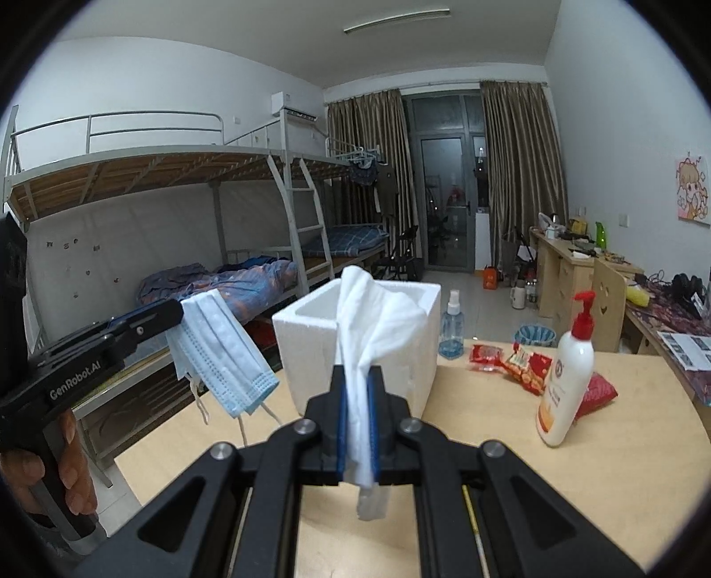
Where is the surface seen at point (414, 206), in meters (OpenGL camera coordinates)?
(0.791, 1.300, -3.481)

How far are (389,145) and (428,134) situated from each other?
57.7 centimetres

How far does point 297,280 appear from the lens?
1953 millimetres

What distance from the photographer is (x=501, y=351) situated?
449 mm

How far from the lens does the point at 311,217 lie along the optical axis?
3576mm

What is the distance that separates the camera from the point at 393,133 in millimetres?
3201

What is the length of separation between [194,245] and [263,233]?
2.948 ft

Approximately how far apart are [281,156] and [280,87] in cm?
204.3

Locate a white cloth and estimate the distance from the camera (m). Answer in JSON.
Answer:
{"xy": [374, 320], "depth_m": 0.142}

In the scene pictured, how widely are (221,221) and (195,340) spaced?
263.8 centimetres

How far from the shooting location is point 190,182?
1.931m

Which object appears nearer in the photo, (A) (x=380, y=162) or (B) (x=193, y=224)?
(B) (x=193, y=224)

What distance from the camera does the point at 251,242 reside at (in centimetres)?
274.5

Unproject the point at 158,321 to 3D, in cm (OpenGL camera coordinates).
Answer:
(-12.5, -1.2, -14.0)

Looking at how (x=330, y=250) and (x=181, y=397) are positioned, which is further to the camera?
(x=330, y=250)

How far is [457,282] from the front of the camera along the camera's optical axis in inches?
129.42

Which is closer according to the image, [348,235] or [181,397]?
[181,397]

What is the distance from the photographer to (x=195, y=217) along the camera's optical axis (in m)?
2.100
